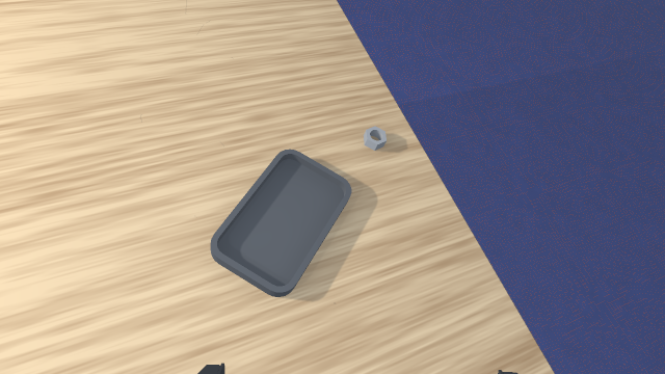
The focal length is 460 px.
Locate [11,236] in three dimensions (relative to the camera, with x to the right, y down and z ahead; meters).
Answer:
(-0.230, 0.035, 0.330)

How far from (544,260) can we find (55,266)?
1501 millimetres

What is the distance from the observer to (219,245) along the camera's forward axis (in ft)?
1.171

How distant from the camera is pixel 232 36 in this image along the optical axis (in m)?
0.477

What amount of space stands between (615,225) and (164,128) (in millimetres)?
1725

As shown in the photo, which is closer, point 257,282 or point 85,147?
point 257,282

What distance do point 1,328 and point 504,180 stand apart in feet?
5.234

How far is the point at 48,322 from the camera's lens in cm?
30.7

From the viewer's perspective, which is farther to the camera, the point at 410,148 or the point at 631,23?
the point at 631,23

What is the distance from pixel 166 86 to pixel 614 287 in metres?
1.600

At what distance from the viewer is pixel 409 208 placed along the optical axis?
1.366ft

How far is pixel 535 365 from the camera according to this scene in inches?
14.42

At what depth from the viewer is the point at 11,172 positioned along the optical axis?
0.354 meters

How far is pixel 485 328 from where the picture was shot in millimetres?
373

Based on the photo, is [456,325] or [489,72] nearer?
[456,325]

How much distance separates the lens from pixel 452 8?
211.3cm

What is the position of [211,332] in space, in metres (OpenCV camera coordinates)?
(-0.086, 0.103, 0.326)
